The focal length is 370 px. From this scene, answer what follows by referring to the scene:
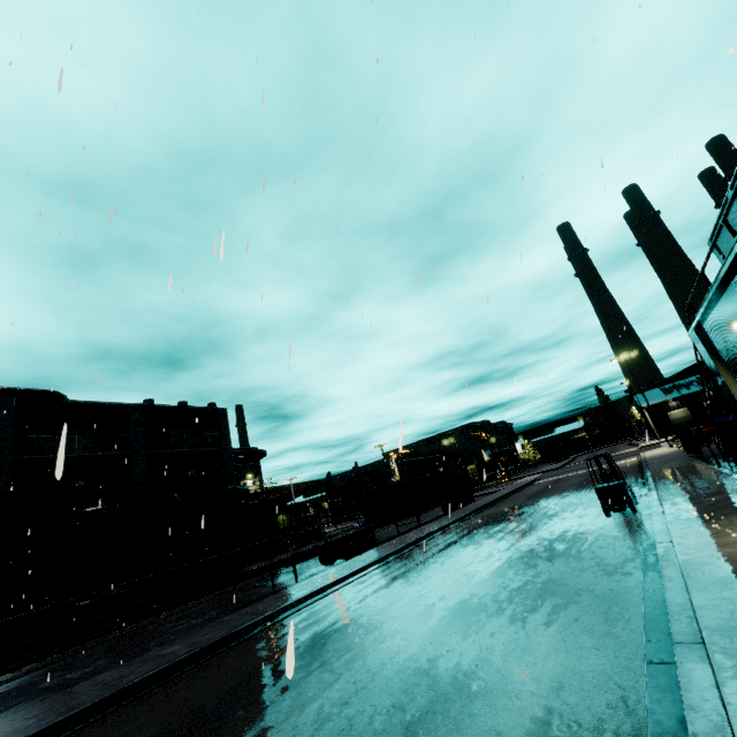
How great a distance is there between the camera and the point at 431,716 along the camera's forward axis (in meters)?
5.03

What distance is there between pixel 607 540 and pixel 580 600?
15.7 feet

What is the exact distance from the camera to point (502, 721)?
455cm

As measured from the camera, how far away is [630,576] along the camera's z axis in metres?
7.96

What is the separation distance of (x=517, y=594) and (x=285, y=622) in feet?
25.0

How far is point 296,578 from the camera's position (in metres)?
18.7

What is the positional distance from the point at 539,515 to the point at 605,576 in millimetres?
11844

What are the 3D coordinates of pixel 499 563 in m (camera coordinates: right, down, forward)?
(4.23, 6.32, 11.93)

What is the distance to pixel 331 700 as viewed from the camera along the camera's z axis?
6195 millimetres

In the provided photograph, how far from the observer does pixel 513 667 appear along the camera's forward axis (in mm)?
5688

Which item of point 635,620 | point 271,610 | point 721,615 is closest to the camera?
point 721,615

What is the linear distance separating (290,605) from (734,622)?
489 inches

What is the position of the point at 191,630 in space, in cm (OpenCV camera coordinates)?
(-750, 1111, 1562)

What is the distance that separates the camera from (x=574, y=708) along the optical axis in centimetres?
443

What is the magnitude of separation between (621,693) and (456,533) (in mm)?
17268

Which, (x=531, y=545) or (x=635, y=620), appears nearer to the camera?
(x=635, y=620)

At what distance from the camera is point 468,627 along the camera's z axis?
7652mm

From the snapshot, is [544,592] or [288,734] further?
[544,592]

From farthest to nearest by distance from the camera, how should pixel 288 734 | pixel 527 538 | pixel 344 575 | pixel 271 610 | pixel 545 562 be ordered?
pixel 344 575 → pixel 527 538 → pixel 271 610 → pixel 545 562 → pixel 288 734

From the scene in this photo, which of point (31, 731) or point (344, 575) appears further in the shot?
point (344, 575)

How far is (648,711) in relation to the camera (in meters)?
3.98

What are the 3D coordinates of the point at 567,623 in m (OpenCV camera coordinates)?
(3.57, 4.58, 6.62)

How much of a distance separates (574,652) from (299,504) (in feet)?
159
